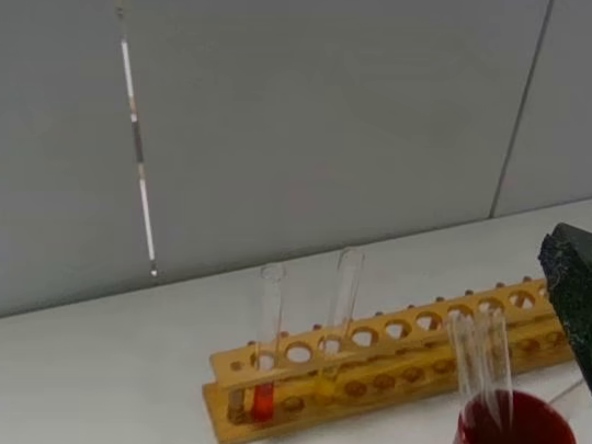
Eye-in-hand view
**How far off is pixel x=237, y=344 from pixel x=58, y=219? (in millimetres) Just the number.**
215

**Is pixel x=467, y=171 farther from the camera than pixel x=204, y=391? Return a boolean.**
True

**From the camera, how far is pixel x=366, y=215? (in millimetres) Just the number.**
810

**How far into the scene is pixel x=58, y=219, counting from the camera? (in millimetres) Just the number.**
680

